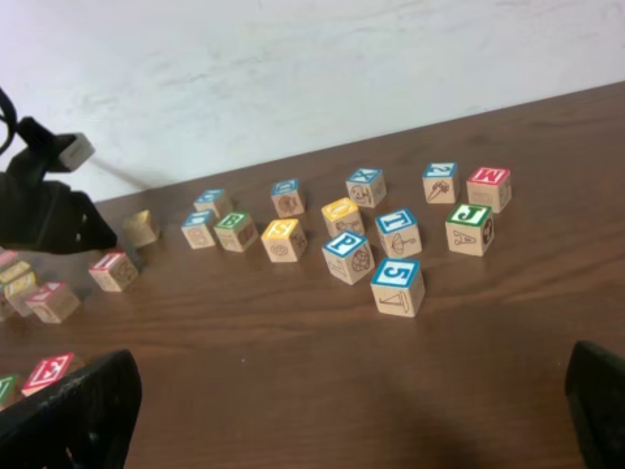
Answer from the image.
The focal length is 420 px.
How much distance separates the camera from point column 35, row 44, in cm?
57.6 cm
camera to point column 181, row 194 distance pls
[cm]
63.0 cm
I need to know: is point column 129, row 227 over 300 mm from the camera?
Yes
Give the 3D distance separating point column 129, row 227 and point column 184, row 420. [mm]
291 mm
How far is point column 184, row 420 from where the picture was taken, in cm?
29.7 cm
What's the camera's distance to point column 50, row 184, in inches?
16.5 in
